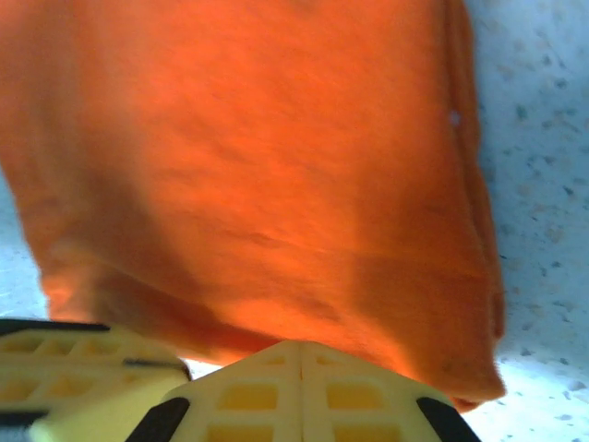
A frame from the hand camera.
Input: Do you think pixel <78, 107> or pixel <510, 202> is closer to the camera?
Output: Pixel <510, 202>.
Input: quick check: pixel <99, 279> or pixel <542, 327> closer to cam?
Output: Pixel <542, 327>.
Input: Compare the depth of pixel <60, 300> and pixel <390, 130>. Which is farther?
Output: Pixel <60, 300>.
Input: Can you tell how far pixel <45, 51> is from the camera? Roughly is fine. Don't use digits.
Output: Seventeen centimetres.
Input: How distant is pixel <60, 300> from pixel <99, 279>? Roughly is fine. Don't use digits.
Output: Four centimetres.
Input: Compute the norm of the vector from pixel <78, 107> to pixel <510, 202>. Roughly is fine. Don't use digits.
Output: Seventeen centimetres.
